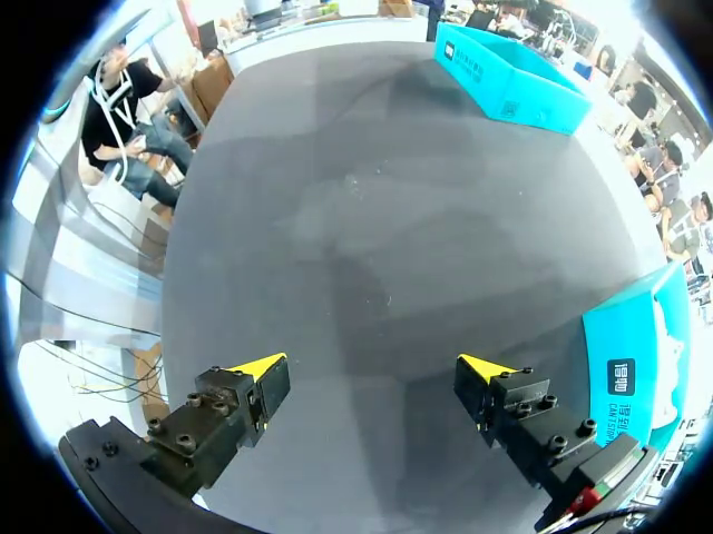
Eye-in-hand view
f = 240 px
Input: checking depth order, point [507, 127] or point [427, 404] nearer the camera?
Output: point [427, 404]
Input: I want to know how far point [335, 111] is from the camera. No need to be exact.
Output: 37 centimetres
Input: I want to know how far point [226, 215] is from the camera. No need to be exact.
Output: 30 centimetres
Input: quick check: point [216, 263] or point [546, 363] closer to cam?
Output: point [546, 363]
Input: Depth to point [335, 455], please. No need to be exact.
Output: 21 centimetres
